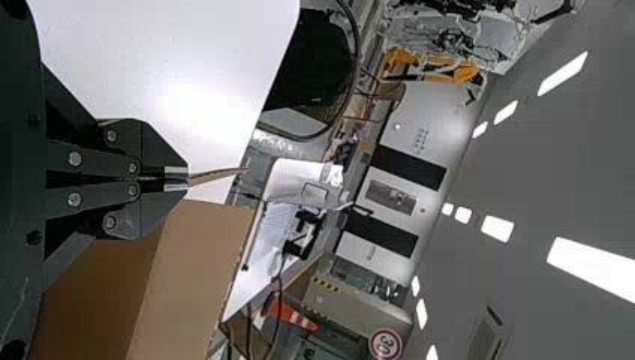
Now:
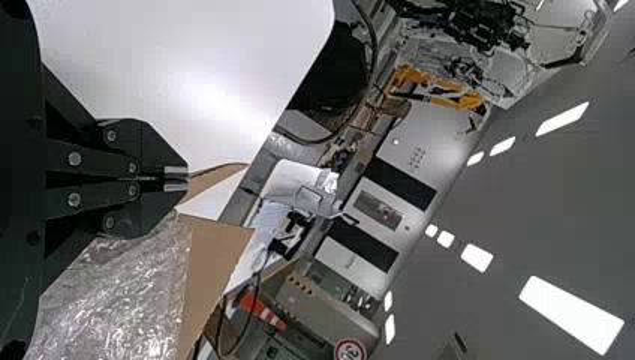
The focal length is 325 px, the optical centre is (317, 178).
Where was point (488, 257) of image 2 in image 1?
[509, 225]
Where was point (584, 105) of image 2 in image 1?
[583, 56]
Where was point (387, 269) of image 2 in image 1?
[409, 254]
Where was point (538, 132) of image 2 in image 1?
[539, 92]
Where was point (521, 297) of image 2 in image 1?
[549, 260]
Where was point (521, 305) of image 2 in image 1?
[550, 268]
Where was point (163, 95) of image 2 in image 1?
[121, 100]
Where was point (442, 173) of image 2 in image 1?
[449, 149]
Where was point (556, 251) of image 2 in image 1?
[578, 208]
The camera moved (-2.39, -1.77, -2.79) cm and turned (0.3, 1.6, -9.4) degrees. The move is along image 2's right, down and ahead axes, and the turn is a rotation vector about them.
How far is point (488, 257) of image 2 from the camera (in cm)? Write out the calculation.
Same point in image 1: (509, 225)
Lens distortion: small
Without the rotation = (509, 225) rotated by (-0.3, -1.6, 9.4) degrees = (487, 256)
Shift in x = 487 − 488 = -1 px, too small to triangulate
Depth ≈ 450.9 cm
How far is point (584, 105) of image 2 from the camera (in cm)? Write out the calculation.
Same point in image 1: (583, 56)
Lens distortion: small
Without the rotation = (583, 56) rotated by (-0.3, -1.6, 9.4) degrees = (583, 104)
Shift in x = 583 − 584 = -1 px, too small to triangulate
Depth ≈ 431.8 cm
